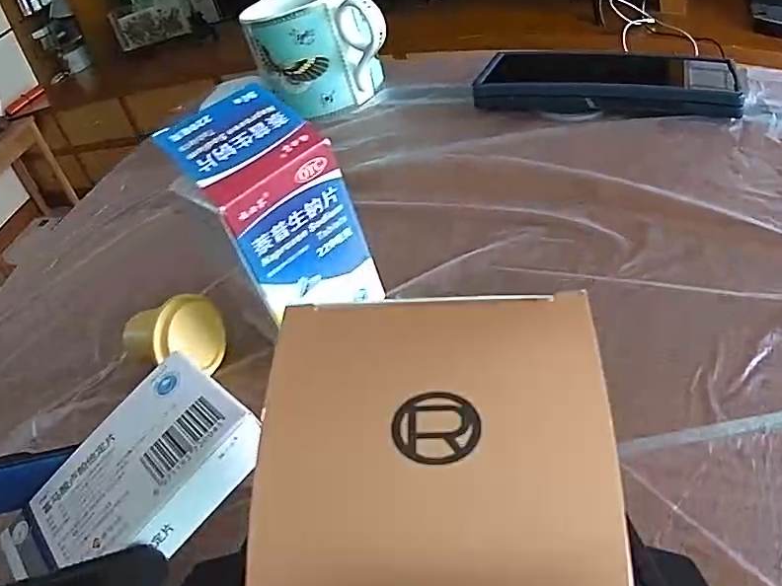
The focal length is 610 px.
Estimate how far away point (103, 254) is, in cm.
33.4
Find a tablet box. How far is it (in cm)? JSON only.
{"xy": [263, 165], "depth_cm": 18.9}
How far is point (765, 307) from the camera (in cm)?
21.1
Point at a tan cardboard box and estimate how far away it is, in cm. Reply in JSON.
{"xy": [437, 480], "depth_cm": 9.3}
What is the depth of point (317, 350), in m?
0.108
